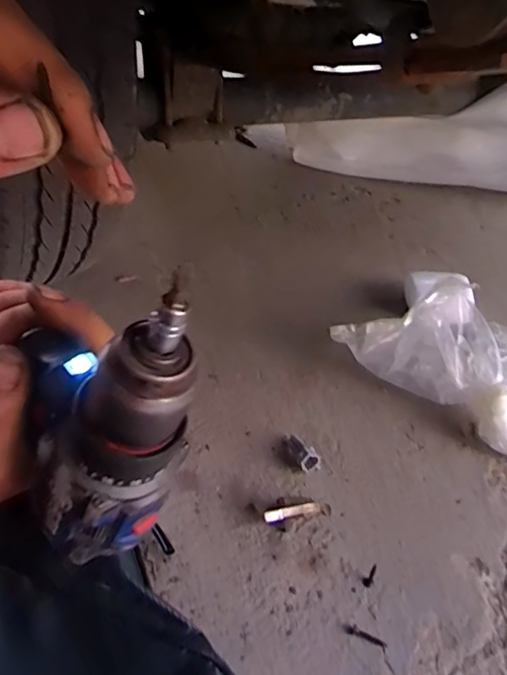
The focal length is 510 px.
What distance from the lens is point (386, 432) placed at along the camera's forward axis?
1.672 ft

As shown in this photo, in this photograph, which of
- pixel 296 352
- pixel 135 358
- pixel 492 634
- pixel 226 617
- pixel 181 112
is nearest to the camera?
pixel 135 358

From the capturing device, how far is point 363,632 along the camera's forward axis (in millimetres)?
370

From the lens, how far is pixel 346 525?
426mm

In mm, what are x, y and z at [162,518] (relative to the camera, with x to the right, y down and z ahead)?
(-73, 145, 413)

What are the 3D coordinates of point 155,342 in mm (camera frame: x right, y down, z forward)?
(-33, 2, 177)

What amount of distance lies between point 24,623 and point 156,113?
0.62 meters

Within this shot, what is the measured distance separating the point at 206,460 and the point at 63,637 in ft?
0.61

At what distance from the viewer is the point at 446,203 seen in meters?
1.06

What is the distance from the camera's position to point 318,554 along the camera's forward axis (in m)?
0.40

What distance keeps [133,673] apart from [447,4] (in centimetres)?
39.5

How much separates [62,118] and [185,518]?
333 millimetres

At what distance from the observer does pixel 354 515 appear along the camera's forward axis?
43.5 centimetres

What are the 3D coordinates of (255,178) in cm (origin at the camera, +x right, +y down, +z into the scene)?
(0.4, -33.8, 109.4)

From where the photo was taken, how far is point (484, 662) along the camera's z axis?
0.41 meters

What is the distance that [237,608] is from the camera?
1.190ft

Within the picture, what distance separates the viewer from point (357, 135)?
1.16 metres

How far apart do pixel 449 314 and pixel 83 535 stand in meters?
0.42

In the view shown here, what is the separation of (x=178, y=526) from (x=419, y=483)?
21.9cm

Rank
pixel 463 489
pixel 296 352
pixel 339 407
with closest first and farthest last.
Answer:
pixel 463 489 → pixel 339 407 → pixel 296 352

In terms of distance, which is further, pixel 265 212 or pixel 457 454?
pixel 265 212

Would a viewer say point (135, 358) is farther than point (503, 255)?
No

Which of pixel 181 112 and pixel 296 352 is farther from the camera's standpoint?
pixel 181 112
